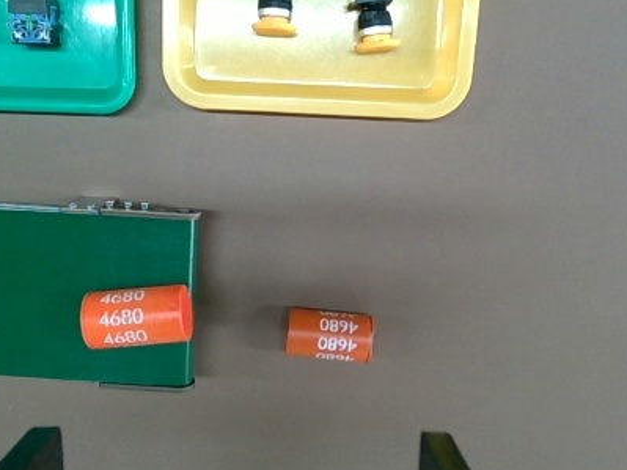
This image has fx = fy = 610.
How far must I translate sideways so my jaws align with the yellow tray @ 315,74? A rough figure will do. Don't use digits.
right by four centimetres
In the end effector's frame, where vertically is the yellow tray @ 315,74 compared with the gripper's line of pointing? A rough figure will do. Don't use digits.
up by fifteen centimetres
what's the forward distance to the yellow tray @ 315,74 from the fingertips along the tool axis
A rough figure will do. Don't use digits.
forty centimetres
